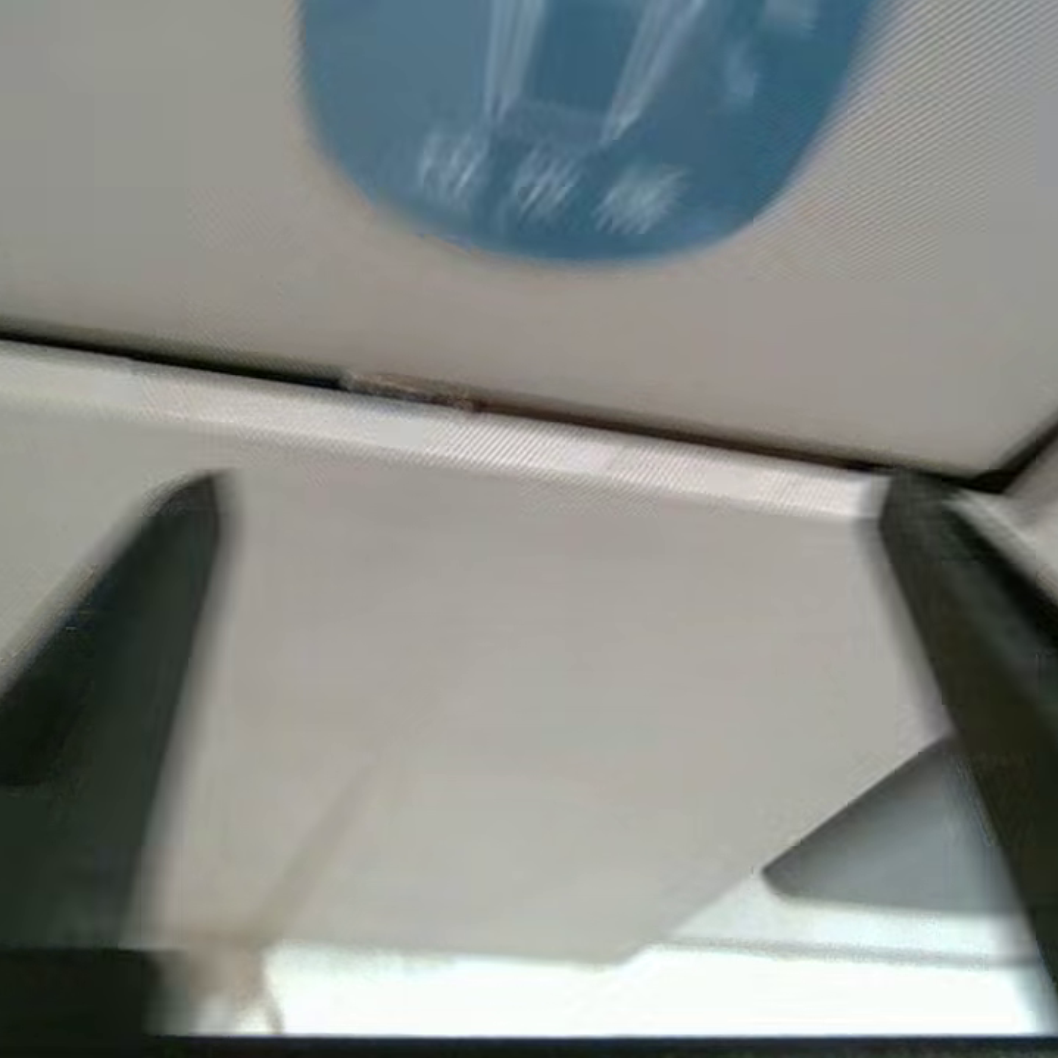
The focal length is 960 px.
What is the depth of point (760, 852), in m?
0.500
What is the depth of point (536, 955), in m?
0.702
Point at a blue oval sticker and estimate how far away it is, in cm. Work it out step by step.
Location: (559, 133)
Edges: (314, 130), (821, 130)
Span in the image = 821 - 314 = 507 px
True span ~ 9.9 cm
Depth = focal length * true span / span in the image = 960 * 9.9 / 507 = 18.7 cm
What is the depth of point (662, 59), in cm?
17.2
